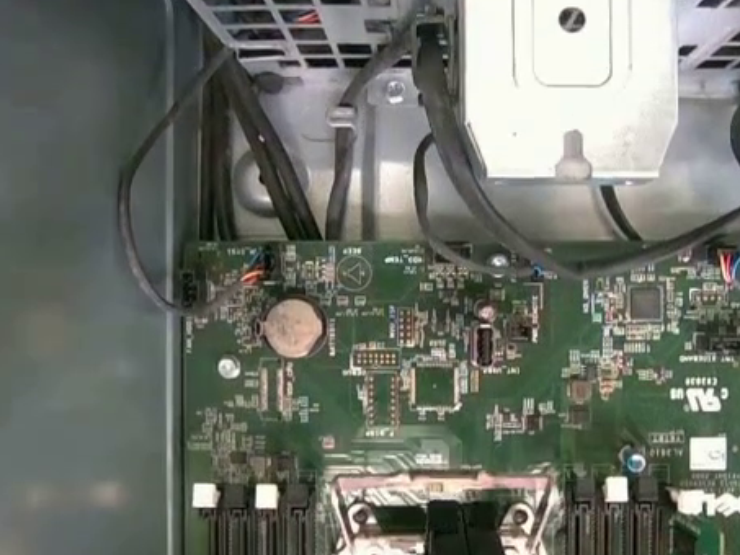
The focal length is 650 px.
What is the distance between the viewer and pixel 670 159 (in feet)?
0.76

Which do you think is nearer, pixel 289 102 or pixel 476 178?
pixel 476 178

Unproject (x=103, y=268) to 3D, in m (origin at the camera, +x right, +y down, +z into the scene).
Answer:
(-0.073, -0.002, 0.184)

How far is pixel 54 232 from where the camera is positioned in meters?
0.16

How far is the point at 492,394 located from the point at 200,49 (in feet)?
0.53

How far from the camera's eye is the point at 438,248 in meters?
0.22

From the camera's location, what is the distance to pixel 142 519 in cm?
20.9

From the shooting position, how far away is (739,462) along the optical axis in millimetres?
216

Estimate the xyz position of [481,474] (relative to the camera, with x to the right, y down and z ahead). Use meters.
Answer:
(0.039, 0.069, 0.224)

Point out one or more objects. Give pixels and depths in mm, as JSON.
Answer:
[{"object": "drive cage", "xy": [569, 28], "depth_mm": 143}]

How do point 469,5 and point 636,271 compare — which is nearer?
point 469,5

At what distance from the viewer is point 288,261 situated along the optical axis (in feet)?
0.76

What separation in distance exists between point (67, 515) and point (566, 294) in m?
0.16

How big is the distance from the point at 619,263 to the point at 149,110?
0.528ft

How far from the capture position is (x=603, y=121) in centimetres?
14.2

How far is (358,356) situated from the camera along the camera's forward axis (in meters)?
0.23

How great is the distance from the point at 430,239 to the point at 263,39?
8.4 cm
